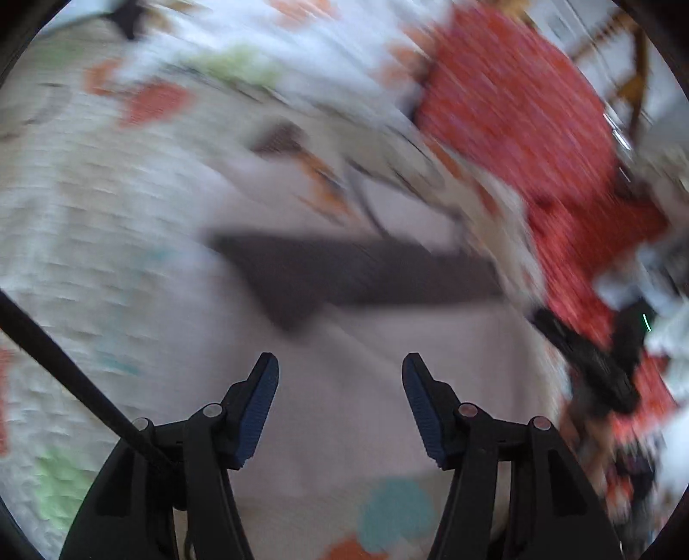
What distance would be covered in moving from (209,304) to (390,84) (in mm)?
345

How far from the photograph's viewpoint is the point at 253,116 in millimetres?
233

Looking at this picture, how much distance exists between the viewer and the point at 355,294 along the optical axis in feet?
0.728

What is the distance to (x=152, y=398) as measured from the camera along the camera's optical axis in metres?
0.122

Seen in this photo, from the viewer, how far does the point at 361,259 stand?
23.8 cm

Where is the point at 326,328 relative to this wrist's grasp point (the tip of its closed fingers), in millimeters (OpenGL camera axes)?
(-11, 5, -69)

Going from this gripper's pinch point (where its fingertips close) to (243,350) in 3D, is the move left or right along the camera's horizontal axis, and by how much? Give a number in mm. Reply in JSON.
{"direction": "left", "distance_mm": 65}

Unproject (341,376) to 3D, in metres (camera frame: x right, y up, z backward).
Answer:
(0.000, -0.065, -0.190)

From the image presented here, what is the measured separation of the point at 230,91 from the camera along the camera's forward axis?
0.737ft

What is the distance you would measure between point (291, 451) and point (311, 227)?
0.179 metres

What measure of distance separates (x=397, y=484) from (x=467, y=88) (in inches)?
22.99

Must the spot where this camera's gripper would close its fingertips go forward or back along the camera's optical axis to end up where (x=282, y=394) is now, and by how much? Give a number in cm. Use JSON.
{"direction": "forward", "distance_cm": 3.5}

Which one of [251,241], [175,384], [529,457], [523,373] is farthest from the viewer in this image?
[523,373]

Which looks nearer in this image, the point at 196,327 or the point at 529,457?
the point at 529,457

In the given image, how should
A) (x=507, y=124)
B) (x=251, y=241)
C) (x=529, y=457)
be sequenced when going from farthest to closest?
(x=507, y=124) → (x=251, y=241) → (x=529, y=457)

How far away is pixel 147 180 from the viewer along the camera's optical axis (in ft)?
0.533

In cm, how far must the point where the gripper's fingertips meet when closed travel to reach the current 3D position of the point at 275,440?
8.0

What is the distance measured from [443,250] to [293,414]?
0.241 metres

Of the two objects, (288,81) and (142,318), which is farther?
(288,81)

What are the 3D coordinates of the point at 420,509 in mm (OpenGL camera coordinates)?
(72, -199, -170)

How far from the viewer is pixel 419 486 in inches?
7.02

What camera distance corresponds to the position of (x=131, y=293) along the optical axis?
0.138 meters

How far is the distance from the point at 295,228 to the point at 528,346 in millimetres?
416

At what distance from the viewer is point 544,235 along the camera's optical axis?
1.710 ft

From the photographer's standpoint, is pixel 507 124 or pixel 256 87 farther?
pixel 507 124

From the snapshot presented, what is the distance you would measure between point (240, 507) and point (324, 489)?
0.200 ft

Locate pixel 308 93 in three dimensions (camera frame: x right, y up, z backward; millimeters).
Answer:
(-41, 243, -262)
